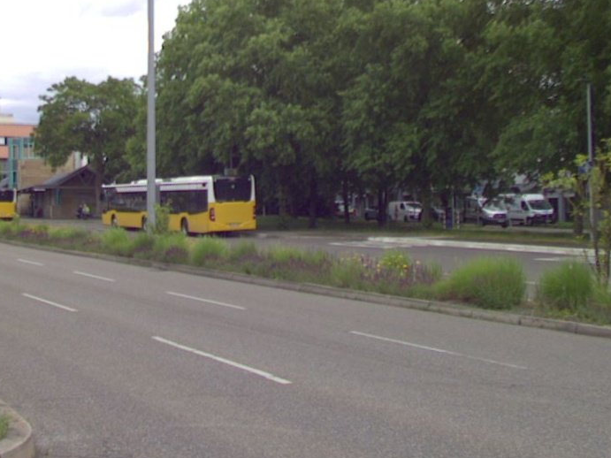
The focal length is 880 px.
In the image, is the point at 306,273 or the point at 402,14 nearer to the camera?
the point at 306,273

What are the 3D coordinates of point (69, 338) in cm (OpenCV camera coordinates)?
(-306, 139, 1117)

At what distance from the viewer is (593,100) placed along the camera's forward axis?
1427 inches

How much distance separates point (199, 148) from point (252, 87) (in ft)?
15.3

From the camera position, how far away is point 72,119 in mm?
71605

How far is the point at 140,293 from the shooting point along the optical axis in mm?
18686

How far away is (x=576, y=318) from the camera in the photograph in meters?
14.0

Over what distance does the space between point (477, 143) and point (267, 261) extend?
22.8m

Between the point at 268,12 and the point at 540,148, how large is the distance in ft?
61.5

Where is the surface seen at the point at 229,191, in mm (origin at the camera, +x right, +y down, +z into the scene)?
(-3815, -1787, 43508)

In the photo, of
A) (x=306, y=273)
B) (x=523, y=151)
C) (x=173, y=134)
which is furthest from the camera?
(x=173, y=134)

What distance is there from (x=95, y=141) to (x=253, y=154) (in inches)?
1106

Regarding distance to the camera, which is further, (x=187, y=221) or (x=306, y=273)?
(x=187, y=221)

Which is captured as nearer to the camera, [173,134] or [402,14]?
[402,14]

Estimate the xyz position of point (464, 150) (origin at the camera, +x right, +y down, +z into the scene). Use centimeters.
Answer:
(730, -364, 4342)

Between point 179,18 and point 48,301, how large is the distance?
138 ft

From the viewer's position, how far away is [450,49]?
40.3 metres

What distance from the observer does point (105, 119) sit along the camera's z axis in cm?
7122

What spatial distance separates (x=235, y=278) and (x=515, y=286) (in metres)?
8.16

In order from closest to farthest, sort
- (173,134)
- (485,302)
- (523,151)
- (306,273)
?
(485,302) < (306,273) < (523,151) < (173,134)

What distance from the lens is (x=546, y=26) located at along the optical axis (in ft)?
117

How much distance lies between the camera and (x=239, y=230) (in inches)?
1721

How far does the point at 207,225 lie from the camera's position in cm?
4322
